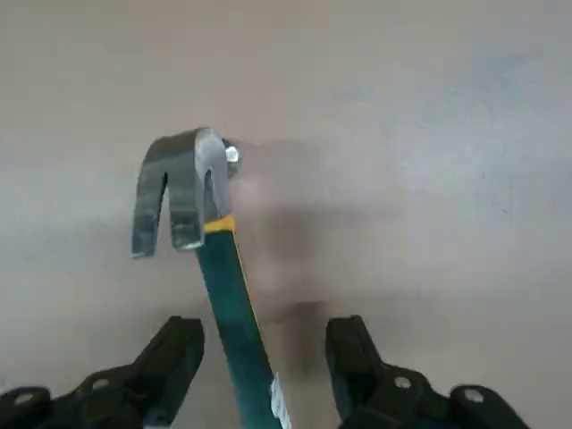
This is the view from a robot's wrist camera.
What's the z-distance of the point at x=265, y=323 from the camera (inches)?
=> about 8.1 inches
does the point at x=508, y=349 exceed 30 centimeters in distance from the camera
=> no
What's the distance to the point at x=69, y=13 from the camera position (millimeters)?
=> about 209 millimeters
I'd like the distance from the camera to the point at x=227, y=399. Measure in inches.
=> about 8.2 inches
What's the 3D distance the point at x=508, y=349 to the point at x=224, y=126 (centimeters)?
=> about 20.7 centimeters
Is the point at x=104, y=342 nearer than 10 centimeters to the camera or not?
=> no
